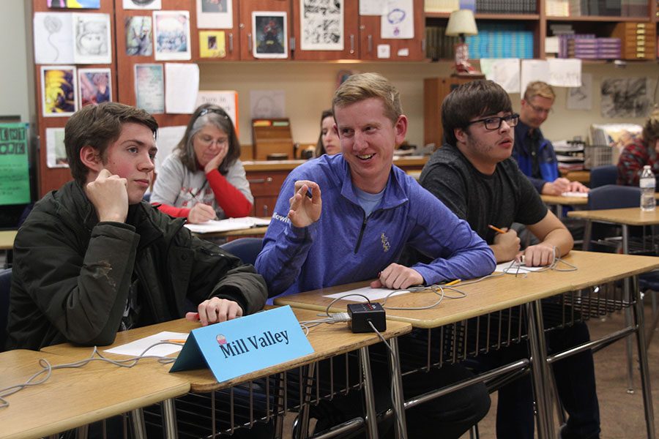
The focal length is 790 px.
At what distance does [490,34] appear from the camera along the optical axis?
6328 mm

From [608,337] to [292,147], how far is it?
3928mm

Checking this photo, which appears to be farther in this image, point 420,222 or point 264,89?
point 264,89

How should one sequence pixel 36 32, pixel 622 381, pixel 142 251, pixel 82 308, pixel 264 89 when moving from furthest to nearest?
pixel 264 89 → pixel 36 32 → pixel 622 381 → pixel 142 251 → pixel 82 308

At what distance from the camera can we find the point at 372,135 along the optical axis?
2.15 meters

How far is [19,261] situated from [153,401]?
59cm

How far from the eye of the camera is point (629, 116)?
7180 mm

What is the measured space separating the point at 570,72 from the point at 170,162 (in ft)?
12.8

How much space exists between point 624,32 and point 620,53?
171 millimetres

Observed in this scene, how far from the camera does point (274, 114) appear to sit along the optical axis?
6195 mm

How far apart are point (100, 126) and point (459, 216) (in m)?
1.20

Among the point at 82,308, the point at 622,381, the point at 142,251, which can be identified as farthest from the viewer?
the point at 622,381

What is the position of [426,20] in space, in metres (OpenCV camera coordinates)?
(0.78, -1.59, 6.30)

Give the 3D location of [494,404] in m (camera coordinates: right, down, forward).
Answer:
(0.69, 0.77, 3.29)

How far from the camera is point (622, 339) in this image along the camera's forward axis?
427 centimetres

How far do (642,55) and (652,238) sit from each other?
3.37 meters

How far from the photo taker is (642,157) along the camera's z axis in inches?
193

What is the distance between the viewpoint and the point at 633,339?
3.80 meters

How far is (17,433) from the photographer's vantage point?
1053mm

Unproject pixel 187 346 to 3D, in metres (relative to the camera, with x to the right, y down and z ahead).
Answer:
(-0.24, 0.21, 1.33)

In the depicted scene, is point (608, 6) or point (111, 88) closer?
point (111, 88)

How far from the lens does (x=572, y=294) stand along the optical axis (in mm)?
2273

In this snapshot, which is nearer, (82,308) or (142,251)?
(82,308)
